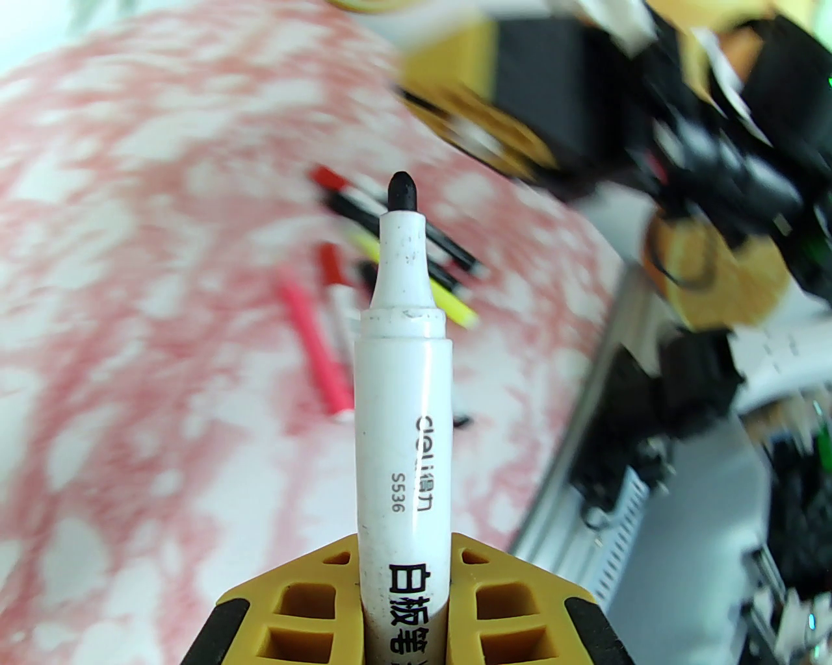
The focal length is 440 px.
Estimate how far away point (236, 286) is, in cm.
28.6
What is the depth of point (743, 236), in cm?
17.1
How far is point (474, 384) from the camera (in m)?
0.35
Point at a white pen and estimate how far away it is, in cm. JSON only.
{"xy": [403, 349], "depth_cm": 5.8}
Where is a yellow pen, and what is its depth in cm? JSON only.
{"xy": [359, 236], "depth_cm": 34.6}
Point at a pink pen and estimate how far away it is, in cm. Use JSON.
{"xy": [327, 373], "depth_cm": 27.8}
